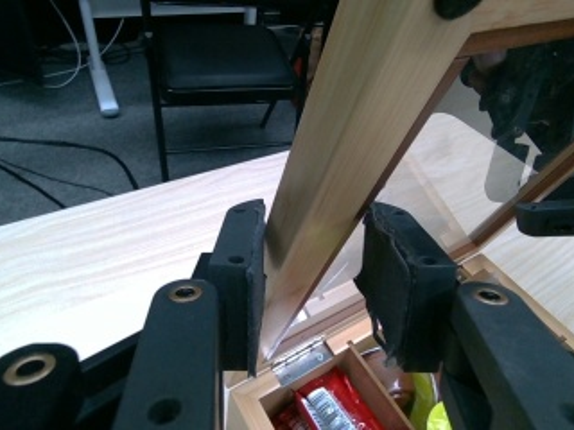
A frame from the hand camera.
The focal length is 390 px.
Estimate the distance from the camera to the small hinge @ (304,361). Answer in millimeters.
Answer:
235 mm
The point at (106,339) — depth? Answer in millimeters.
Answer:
299 mm
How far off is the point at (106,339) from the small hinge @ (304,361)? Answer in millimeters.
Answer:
164 mm
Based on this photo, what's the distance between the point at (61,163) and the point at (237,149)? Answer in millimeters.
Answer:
619 mm
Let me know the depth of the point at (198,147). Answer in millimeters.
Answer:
1498 mm
